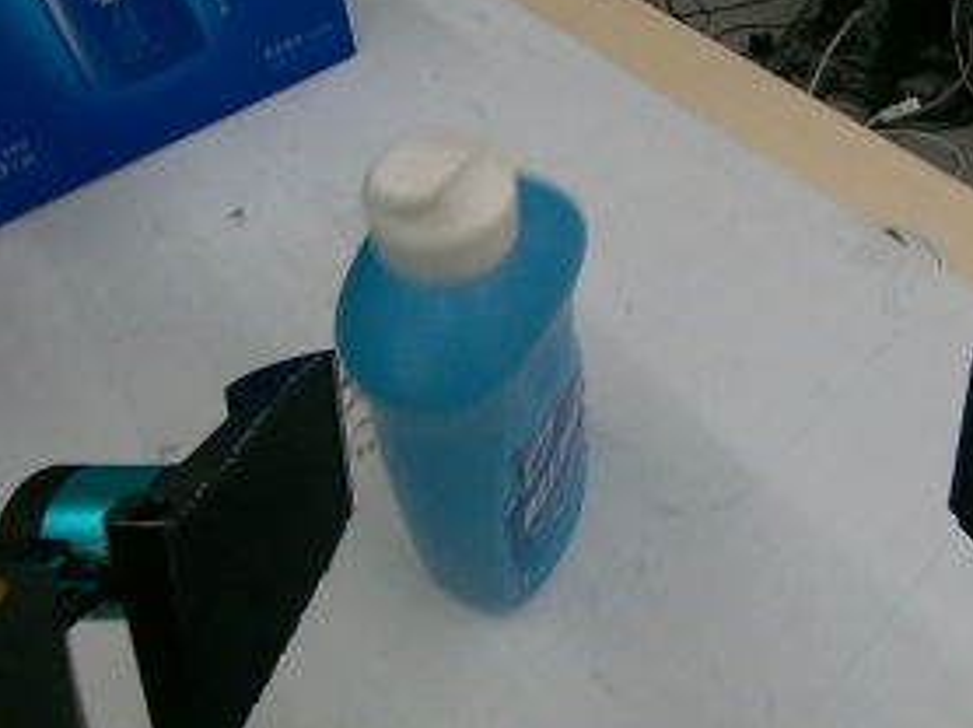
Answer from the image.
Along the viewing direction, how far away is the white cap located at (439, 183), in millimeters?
172 mm
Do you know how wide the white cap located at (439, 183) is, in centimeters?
3.4 cm
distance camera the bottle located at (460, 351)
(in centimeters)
18.2 cm
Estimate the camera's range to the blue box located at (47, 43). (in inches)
14.8 in
